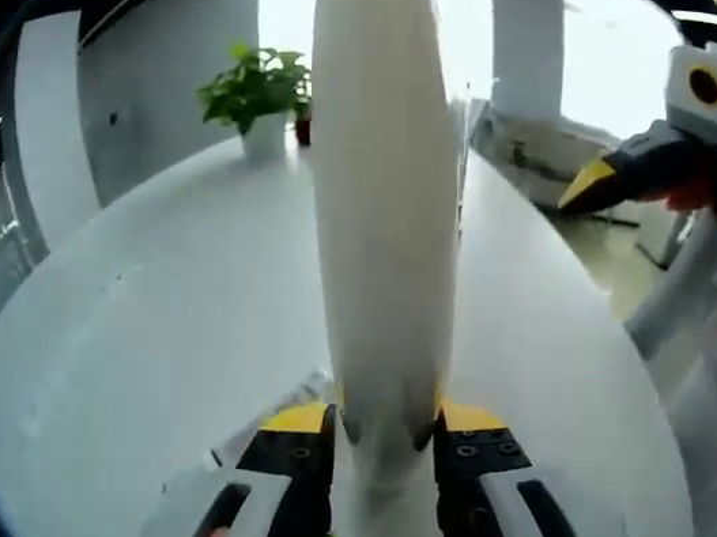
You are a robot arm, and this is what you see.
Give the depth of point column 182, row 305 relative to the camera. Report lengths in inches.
9.9 in
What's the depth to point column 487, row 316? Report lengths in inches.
8.6 in
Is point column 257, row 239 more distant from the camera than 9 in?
yes
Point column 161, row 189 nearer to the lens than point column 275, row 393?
no
